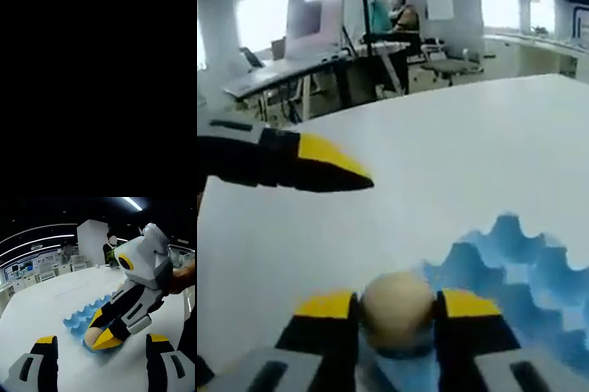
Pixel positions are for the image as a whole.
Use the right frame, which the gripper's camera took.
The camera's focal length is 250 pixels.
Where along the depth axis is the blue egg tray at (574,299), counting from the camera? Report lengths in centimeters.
12.7 centimeters
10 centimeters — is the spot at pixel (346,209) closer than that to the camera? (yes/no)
No
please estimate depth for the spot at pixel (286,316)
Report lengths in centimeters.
16.4 centimeters
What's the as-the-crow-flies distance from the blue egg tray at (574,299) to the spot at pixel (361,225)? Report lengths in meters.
0.195 meters
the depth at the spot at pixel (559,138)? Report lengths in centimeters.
34.3 centimeters
